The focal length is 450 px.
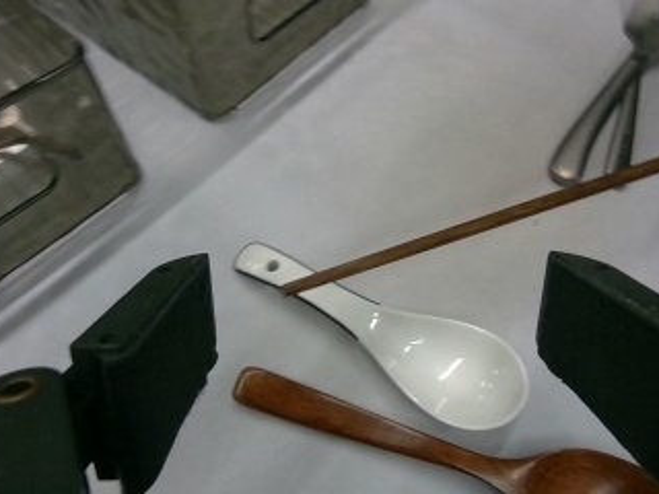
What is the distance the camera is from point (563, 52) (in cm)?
28.9

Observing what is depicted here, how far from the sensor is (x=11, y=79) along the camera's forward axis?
0.25 meters

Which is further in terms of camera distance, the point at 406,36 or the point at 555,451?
the point at 406,36

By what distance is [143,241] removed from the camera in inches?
8.41

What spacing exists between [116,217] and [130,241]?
16 mm

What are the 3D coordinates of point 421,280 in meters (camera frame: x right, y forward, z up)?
(0.044, 0.211, -0.016)

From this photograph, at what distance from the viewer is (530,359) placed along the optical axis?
0.644 ft

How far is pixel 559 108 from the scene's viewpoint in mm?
266

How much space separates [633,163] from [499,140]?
78 millimetres

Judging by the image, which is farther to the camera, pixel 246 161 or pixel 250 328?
pixel 246 161

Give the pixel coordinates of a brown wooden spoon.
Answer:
(359, 418)

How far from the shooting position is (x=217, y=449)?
0.17m

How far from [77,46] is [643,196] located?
0.915 feet

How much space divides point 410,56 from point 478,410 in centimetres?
21.4

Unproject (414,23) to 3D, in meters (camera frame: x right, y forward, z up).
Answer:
(0.057, 0.294, 0.148)

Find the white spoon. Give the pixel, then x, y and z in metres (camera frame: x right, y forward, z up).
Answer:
(431, 361), at (0.043, 0.185, -0.048)

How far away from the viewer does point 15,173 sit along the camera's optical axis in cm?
22.4

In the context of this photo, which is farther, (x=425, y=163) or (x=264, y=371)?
(x=425, y=163)

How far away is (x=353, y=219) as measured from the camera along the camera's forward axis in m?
0.23

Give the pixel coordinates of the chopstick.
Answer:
(503, 217)
